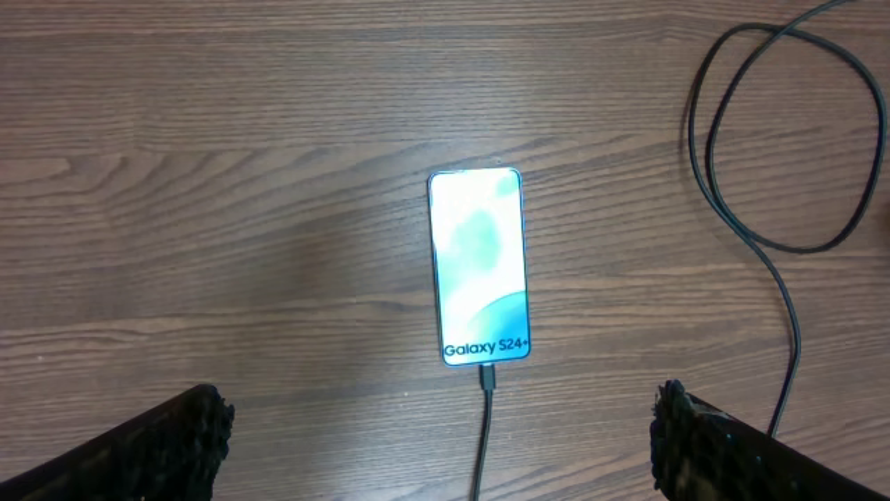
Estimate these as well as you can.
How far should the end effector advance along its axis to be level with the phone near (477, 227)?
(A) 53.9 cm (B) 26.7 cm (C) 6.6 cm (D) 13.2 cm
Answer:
(B)
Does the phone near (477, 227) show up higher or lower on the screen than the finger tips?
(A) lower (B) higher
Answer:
(B)
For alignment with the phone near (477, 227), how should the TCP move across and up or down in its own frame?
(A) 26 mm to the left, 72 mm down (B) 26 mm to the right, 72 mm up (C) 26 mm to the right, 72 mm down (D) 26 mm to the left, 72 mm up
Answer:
(C)
